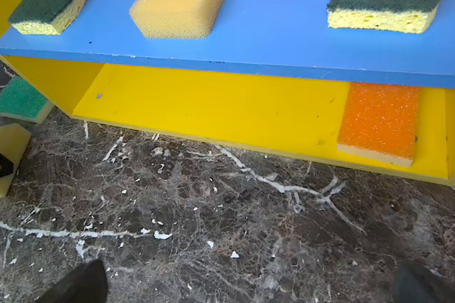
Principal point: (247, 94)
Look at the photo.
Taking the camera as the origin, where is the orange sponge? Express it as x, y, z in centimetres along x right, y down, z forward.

(13.2, 1.3, 29.6)

